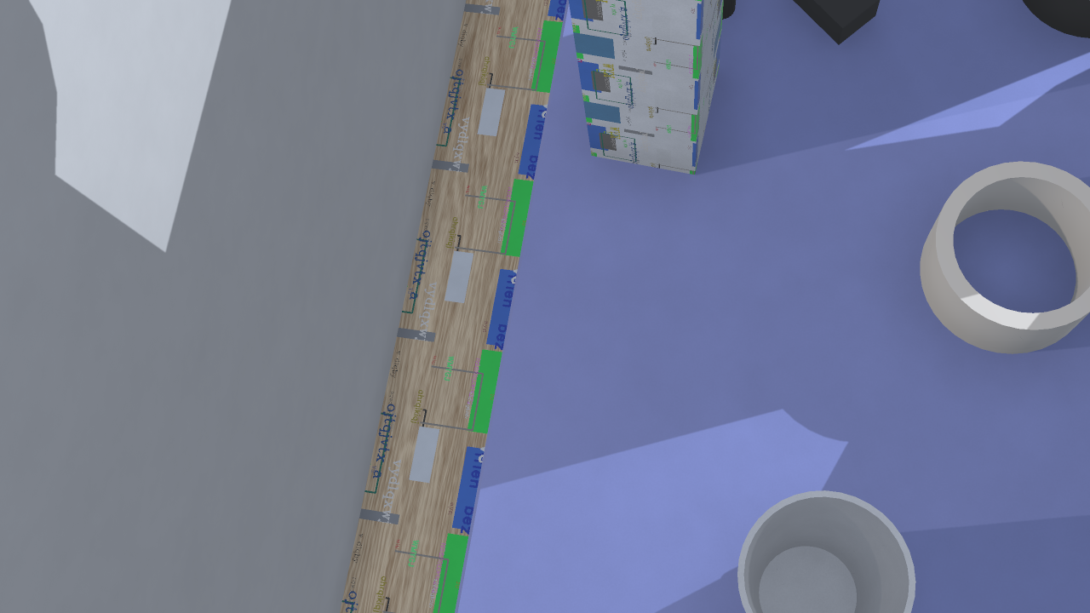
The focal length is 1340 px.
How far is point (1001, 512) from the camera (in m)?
0.71
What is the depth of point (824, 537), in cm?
69.4
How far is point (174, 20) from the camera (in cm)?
92.1
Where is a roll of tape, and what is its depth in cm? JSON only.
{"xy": [1035, 200], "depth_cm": 74.1}
